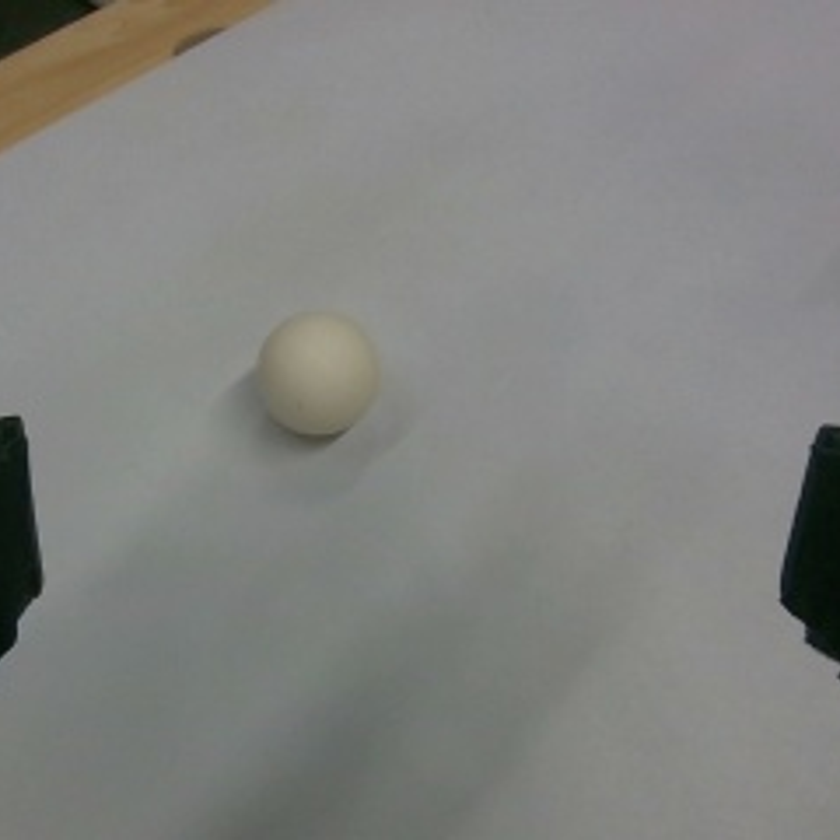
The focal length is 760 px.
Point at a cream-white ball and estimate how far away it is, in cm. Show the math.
Pixel: (316, 358)
Opposite edges: (320, 313), (320, 435)
Span in the image = 435 - 313 = 122 px
True span ≈ 3.9 cm
Depth = focal length · true span / span in the image = 760 · 3.9 / 122 = 24.3 cm
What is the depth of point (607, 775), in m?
0.201
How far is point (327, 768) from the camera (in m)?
0.203
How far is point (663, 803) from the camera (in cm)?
19.8
